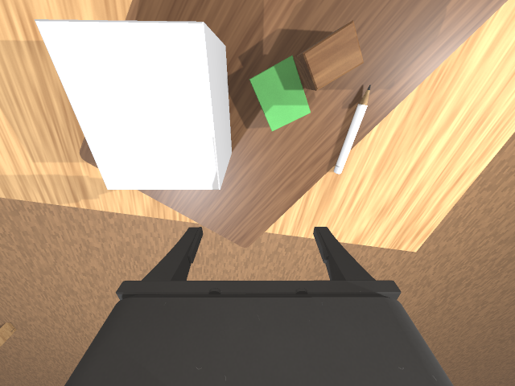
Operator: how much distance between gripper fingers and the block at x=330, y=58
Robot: 5.2 inches
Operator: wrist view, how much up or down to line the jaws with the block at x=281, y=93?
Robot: 2.9 inches up
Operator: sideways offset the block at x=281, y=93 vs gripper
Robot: 0.8 inches right
